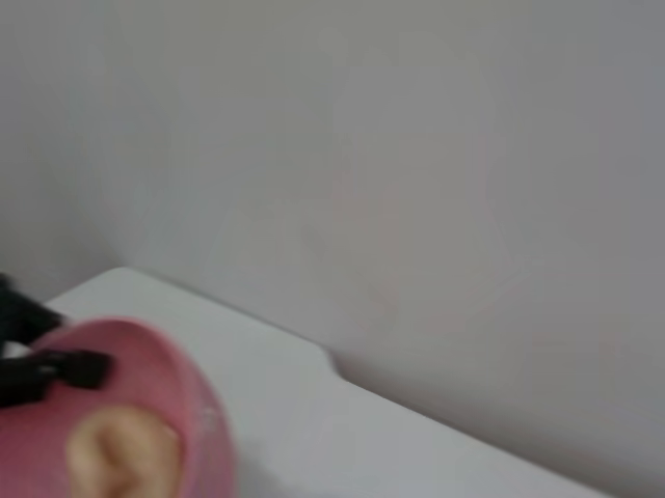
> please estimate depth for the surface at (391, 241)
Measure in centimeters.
44.3cm
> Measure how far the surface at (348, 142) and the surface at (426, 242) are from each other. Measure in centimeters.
8.5cm
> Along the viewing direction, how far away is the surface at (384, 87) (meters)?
0.386m
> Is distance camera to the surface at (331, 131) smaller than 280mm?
no
